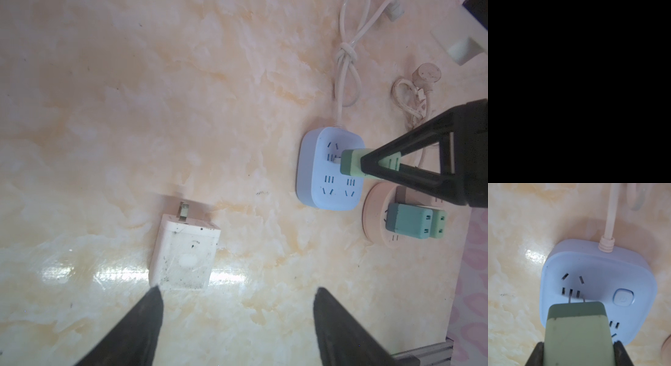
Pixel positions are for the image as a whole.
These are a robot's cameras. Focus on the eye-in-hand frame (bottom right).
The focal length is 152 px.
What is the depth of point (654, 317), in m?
0.173
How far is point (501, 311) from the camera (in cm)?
19.8
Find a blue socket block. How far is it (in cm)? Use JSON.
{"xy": [632, 269], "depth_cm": 11.4}
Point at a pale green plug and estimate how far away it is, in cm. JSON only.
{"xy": [578, 339], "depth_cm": 8.6}
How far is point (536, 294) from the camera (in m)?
0.178
